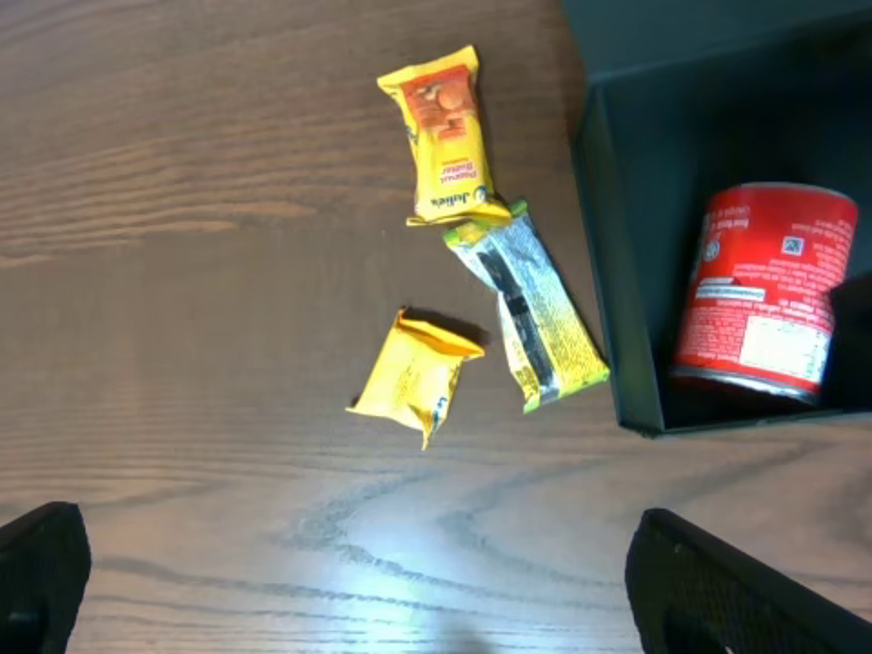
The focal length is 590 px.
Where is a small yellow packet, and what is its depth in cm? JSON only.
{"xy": [416, 371], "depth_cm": 35.8}
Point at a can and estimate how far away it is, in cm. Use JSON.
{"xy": [765, 289], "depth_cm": 27.7}
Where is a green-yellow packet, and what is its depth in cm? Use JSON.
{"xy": [540, 311], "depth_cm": 34.6}
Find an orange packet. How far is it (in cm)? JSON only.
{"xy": [444, 135], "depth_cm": 36.6}
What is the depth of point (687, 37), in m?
0.293
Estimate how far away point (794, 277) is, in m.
0.274
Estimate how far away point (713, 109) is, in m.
0.350
